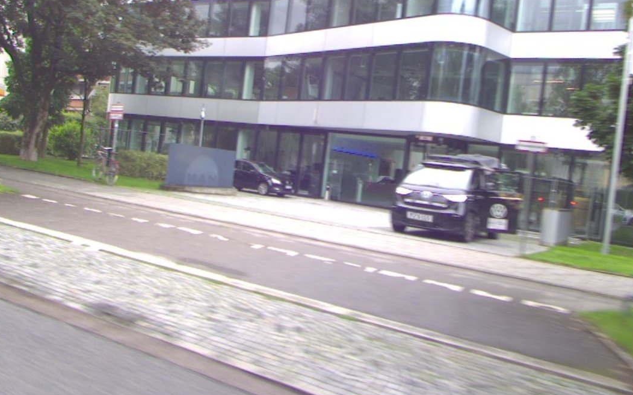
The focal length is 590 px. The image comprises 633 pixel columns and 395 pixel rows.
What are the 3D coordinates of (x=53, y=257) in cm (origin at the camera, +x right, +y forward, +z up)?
(-353, 797, -76)

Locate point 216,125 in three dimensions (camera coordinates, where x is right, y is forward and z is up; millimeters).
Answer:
(-5423, 32259, 3755)

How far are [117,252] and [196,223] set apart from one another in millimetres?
3106

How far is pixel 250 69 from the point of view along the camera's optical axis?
31.7m

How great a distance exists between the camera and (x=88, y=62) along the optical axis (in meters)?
22.7

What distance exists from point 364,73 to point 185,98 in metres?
10.5

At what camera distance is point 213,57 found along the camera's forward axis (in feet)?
106

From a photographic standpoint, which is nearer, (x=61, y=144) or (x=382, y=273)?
(x=382, y=273)

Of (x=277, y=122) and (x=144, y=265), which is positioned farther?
(x=277, y=122)

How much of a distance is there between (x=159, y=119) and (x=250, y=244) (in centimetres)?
2619

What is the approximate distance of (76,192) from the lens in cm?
1514

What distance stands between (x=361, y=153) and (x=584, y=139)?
39.9 ft

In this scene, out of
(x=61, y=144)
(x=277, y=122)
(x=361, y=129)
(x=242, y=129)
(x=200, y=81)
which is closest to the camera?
(x=361, y=129)

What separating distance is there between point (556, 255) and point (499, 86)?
12.9 m

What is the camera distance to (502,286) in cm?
869

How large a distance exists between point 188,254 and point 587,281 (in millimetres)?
6527

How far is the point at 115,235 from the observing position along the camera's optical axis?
9832 mm

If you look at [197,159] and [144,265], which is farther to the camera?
[197,159]

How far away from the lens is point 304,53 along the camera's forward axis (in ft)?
93.4

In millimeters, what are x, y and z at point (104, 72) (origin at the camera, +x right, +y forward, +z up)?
(-8302, 23109, 4712)

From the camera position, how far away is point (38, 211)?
11652mm

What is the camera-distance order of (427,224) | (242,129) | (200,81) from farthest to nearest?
(200,81), (242,129), (427,224)

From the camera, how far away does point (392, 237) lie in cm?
1286
